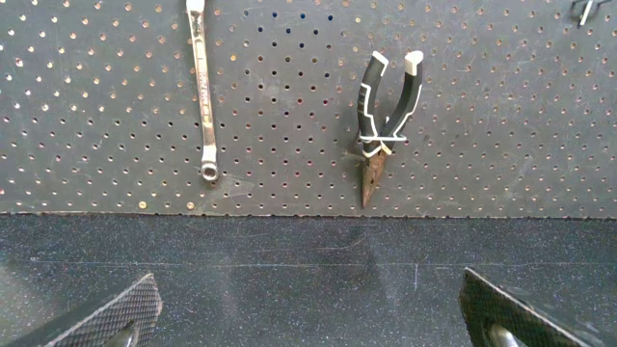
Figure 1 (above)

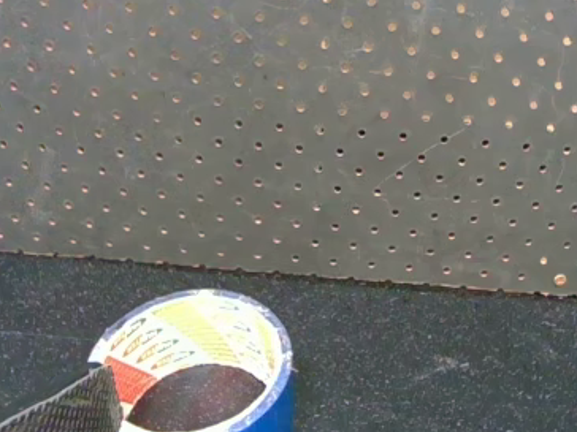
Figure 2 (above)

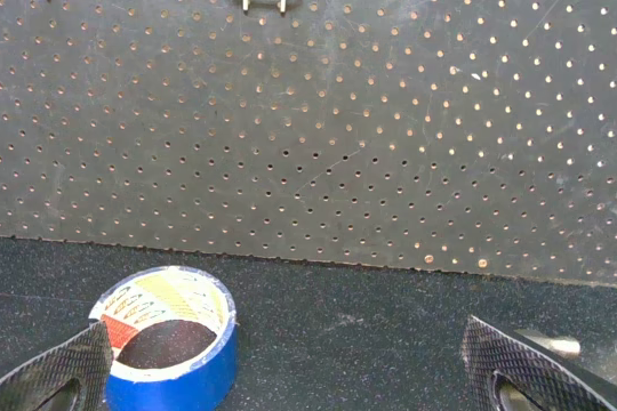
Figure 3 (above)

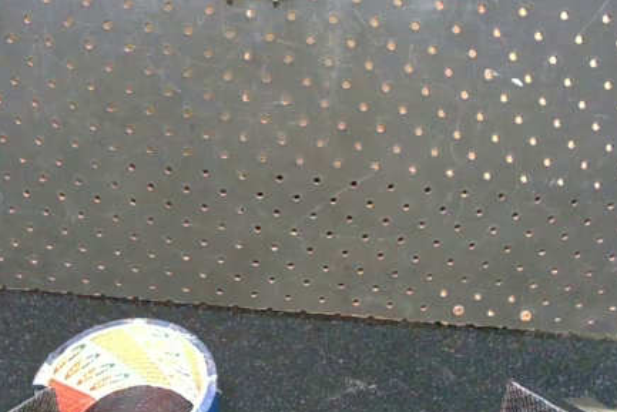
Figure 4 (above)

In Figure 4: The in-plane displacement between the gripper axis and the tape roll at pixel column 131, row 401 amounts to 92 mm to the left and 139 mm down.
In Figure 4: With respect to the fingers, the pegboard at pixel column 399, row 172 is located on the right.
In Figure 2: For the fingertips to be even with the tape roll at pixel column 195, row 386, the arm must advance 124 mm.
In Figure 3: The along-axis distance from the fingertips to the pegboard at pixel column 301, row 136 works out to 233 mm.
